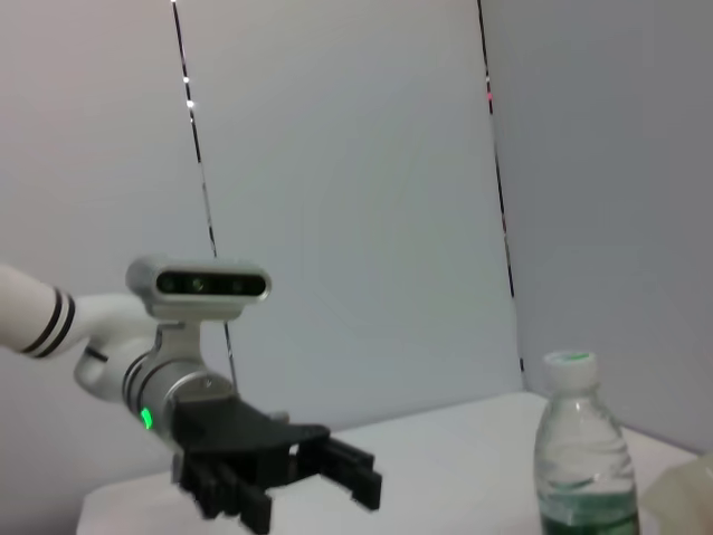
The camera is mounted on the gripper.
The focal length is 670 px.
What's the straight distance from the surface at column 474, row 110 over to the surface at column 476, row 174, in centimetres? 9.0 centimetres
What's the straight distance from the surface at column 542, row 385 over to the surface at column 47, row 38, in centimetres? 77.3 centimetres
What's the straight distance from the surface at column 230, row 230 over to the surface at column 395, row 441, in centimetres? 34.0 centimetres
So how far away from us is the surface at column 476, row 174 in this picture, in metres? 0.955 metres
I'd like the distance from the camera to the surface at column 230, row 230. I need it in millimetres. 876 millimetres
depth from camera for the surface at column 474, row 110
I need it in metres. 0.951 metres
